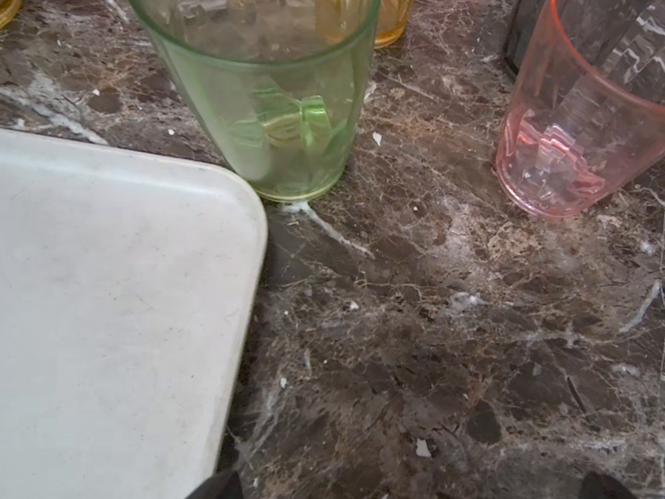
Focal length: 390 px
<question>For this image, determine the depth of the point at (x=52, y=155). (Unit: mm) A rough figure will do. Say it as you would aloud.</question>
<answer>two hundred eighteen millimetres</answer>
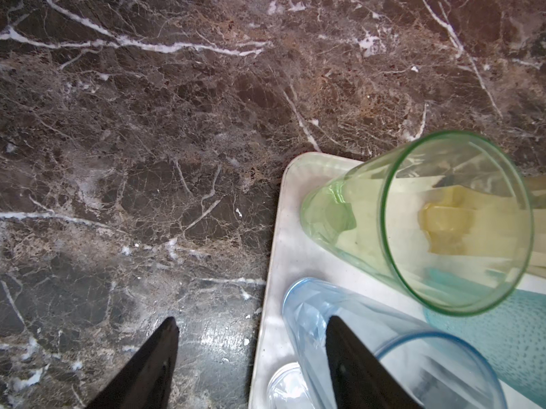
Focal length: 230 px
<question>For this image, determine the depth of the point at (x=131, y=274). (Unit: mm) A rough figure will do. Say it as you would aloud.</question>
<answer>two hundred thirteen millimetres</answer>
